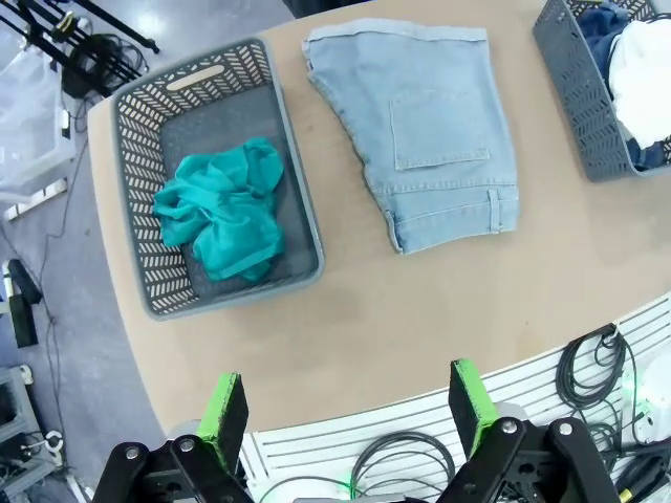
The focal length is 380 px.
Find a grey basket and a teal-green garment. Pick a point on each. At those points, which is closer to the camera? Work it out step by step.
Grey basket: at (215, 100), depth ~ 51.7 cm
Teal-green garment: at (217, 201), depth ~ 39.8 cm
Compare the depths: 39.8 < 51.7
Closer: teal-green garment
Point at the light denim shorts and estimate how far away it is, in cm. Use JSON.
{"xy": [409, 88], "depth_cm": 49.1}
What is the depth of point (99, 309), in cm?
142.7
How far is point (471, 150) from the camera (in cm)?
47.5
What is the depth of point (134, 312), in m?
0.544
